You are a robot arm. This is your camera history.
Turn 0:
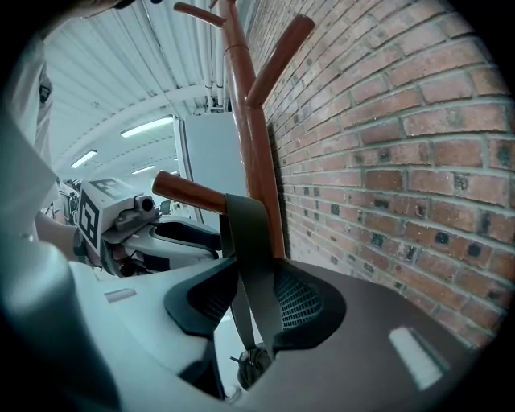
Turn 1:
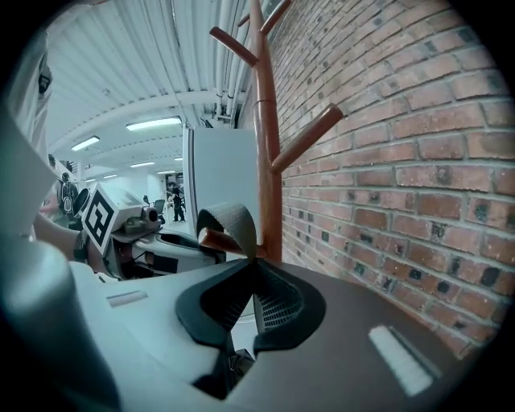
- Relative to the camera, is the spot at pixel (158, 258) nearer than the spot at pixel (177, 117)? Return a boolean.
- true
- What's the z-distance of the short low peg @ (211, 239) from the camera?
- 0.116 m
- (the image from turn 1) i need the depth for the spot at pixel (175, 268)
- 0.113 m
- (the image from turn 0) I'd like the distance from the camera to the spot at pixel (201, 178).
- 0.642 m
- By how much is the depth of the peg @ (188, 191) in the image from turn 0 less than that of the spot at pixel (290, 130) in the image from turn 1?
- 0.546 m
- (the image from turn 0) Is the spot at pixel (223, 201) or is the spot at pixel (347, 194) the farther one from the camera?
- the spot at pixel (347, 194)
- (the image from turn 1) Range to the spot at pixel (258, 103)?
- 0.131 m
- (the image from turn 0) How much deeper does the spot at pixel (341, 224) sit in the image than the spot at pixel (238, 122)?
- 0.296 m
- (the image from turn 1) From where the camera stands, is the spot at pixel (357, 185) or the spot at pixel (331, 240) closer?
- the spot at pixel (357, 185)
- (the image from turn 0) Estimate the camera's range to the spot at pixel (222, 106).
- 1.934 m
